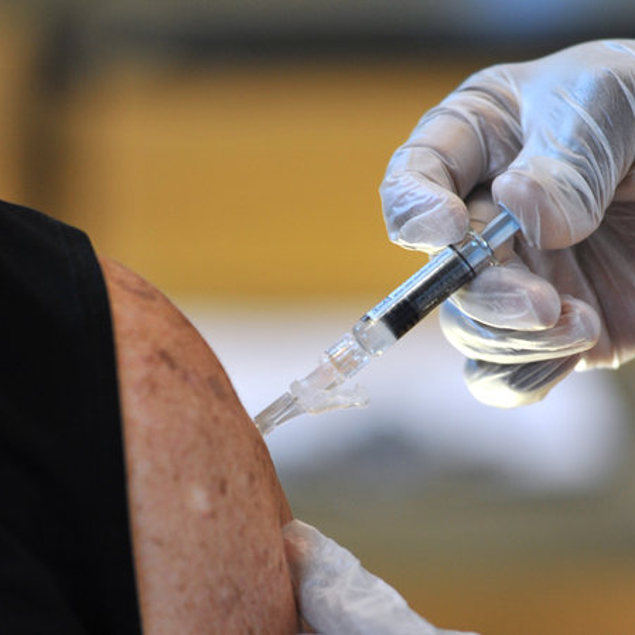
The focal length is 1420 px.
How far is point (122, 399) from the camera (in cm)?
34.7
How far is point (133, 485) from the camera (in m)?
0.340
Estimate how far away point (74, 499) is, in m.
0.331
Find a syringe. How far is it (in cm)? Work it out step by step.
Pixel: (391, 323)
Endpoints: (260, 430), (512, 218)
Size in the image = sqrt((512 - 260)^2 + (430 - 218)^2) = 329 px
Physical size: about 10.0 cm
Depth = focal length * physical size / size in the image = 1420 * 10.0 / 329 = 43.2 cm
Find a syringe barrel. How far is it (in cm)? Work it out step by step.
Pixel: (440, 277)
Endpoints: (358, 327), (514, 219)
Size in the image = sqrt((514 - 358)^2 + (327 - 219)^2) = 190 px
Physical size: about 5.7 cm
Depth = focal length * physical size / size in the image = 1420 * 5.7 / 190 = 42.6 cm
